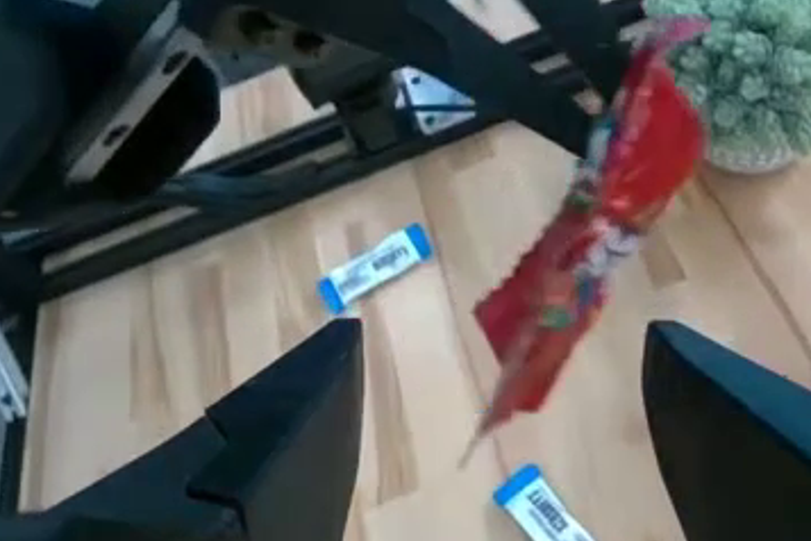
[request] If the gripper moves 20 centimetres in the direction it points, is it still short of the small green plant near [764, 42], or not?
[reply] yep
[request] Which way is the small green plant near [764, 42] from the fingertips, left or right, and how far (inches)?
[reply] Just about 7.2 inches right.
